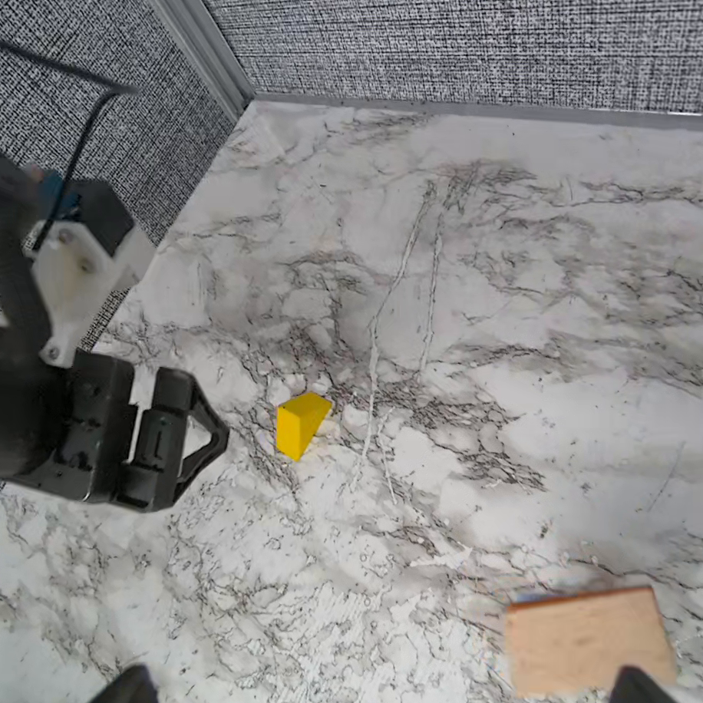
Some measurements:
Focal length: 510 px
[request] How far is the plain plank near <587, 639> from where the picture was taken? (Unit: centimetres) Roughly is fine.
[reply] Estimated at 20 centimetres.
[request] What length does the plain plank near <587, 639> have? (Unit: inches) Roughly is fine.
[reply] Somewhere around 2 inches.
